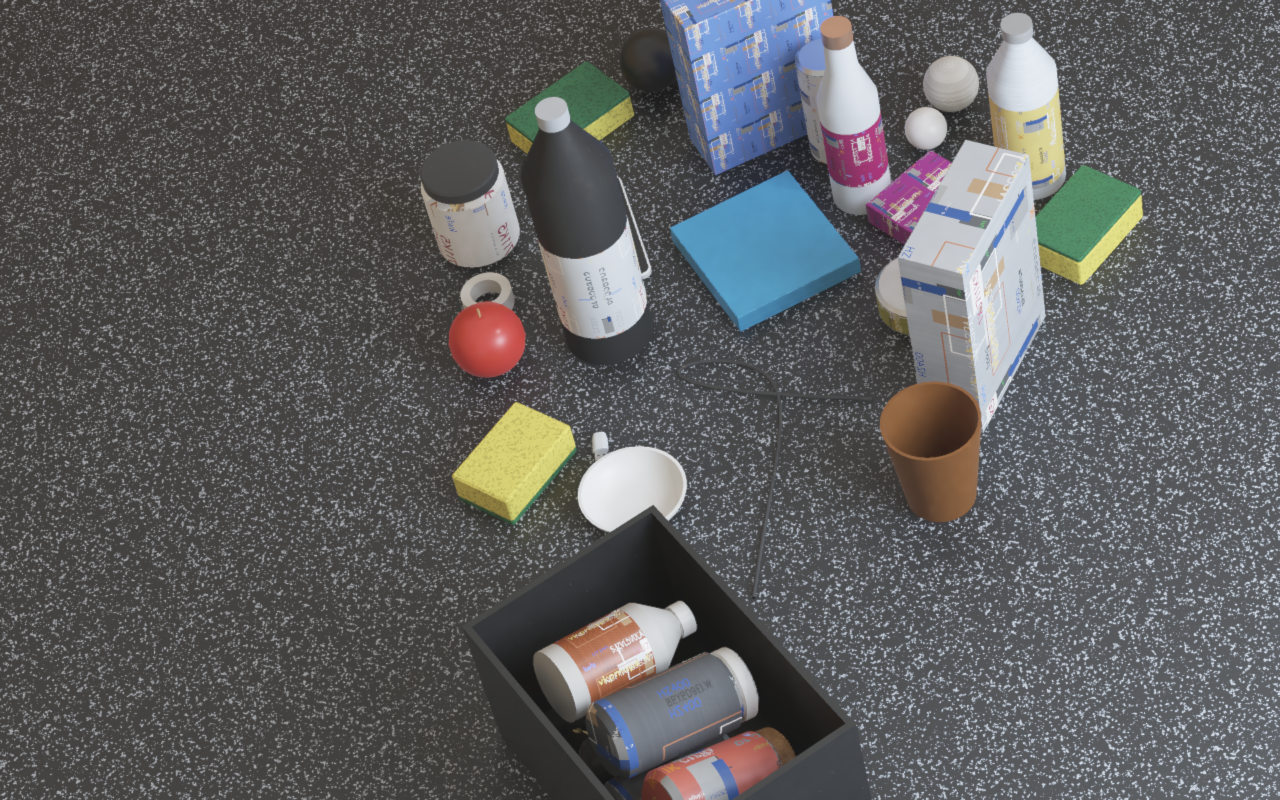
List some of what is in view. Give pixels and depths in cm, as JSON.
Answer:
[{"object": "plug", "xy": [600, 445], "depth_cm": 300.6}, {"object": "sponge", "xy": [1085, 223], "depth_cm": 304.7}]

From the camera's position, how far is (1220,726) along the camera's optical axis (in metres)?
2.702

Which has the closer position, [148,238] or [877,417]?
[877,417]

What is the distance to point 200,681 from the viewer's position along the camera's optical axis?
2916mm

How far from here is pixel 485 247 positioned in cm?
317.1

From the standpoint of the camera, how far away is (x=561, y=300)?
3.032m

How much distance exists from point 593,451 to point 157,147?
27.19 inches

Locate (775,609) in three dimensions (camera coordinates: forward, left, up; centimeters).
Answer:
(286.0, -12.3, -19.0)

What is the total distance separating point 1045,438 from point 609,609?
0.456 m

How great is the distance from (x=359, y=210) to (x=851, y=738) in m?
0.971

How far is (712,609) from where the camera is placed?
8.975 ft

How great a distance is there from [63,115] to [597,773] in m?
1.120

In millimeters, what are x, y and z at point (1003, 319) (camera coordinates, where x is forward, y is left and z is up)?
(2917, -337, 75)

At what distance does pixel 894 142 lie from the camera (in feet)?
10.542

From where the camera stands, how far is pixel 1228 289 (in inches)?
118.66

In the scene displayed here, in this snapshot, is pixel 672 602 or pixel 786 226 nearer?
pixel 672 602

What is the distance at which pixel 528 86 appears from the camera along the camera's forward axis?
132.14 inches

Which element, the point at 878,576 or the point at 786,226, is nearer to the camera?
the point at 878,576
